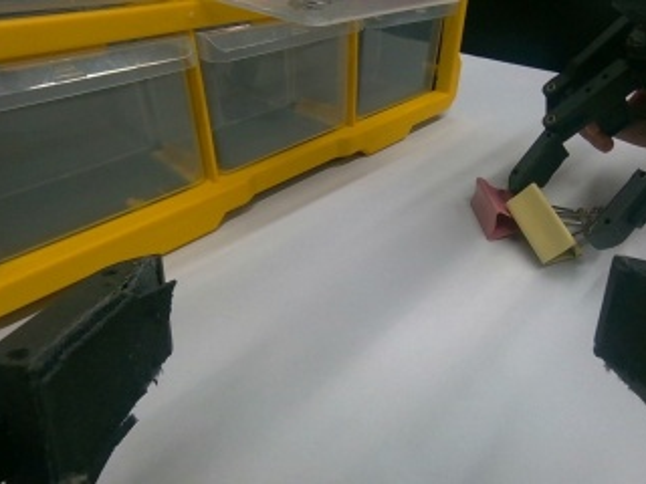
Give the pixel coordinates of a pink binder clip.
[491, 208]
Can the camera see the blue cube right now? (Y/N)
N
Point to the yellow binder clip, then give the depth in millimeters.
[544, 222], 229 mm
